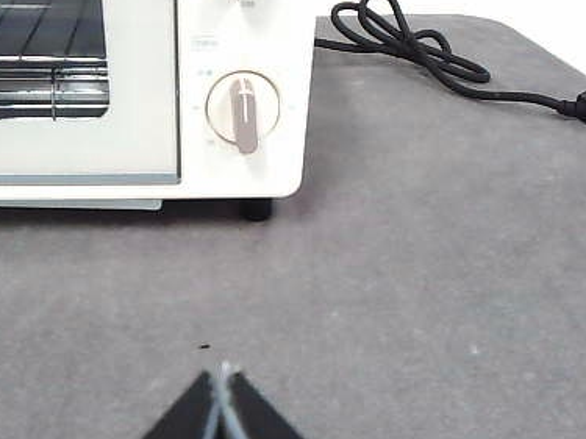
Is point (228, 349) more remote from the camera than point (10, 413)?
Yes.
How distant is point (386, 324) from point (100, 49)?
7.3 inches.
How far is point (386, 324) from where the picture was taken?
13.2 inches.
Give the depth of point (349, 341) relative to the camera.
12.7 inches.
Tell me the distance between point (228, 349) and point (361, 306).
2.9 inches.
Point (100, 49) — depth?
12.8 inches.
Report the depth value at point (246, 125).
13.5 inches.
